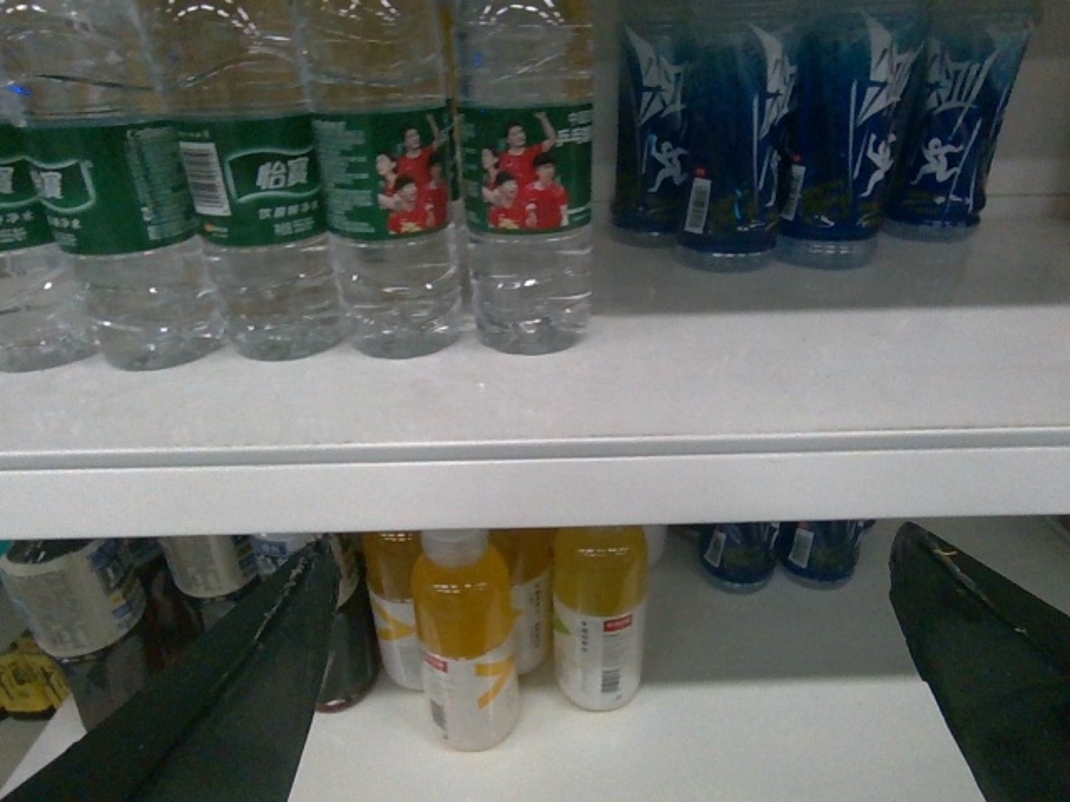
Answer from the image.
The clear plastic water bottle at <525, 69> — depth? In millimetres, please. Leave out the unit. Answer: 278
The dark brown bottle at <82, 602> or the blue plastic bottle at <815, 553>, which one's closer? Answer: dark brown bottle
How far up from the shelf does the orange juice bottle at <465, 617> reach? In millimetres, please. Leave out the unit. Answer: 180
